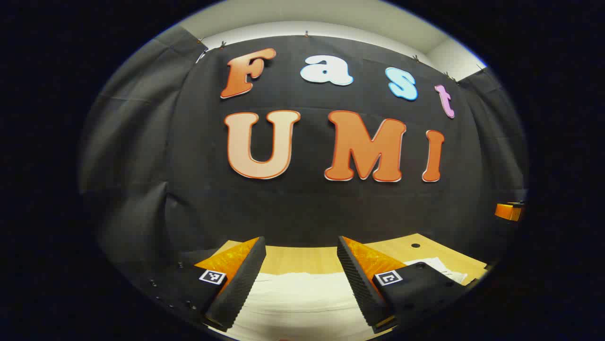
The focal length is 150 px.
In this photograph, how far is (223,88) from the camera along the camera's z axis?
0.581 m

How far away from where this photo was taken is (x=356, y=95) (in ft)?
1.927

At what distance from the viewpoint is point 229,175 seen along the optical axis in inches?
23.67

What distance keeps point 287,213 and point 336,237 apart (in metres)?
0.259

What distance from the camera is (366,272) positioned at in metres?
0.076

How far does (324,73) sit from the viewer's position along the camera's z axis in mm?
588

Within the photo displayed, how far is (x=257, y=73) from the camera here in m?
0.570

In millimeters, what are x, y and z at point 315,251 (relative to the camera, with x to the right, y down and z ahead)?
(53, 387, 583)

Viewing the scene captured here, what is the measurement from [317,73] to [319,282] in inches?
37.92

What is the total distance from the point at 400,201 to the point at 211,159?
92.9cm

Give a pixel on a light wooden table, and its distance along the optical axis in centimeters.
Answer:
(302, 259), 50.5 centimeters

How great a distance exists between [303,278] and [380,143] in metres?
0.667

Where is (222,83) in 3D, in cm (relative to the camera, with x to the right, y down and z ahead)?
(-42.4, -54.0, 57.8)

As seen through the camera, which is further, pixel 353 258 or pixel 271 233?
pixel 271 233

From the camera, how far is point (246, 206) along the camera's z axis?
1.999 feet

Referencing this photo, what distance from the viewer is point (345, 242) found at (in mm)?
130

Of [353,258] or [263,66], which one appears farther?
[263,66]

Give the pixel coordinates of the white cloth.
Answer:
[437, 266]

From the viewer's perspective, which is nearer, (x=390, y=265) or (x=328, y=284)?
(x=390, y=265)
